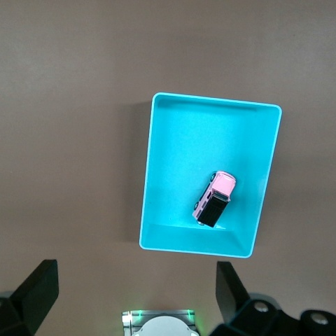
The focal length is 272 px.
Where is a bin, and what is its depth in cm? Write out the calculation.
Pixel: (180, 150)
Opposite edges: (145, 170), (267, 182)
Size in pixels = sqrt((267 - 145)^2 + (182 - 170)^2) = 123 px
Physical size ≈ 26.2 cm
Distance = focal length * physical size / size in pixels = 272 * 26.2 / 123 = 57.9 cm
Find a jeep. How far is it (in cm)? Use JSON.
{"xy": [215, 199], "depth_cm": 59.0}
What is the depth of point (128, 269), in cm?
69.8
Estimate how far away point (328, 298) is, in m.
0.720
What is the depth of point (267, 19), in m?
0.548
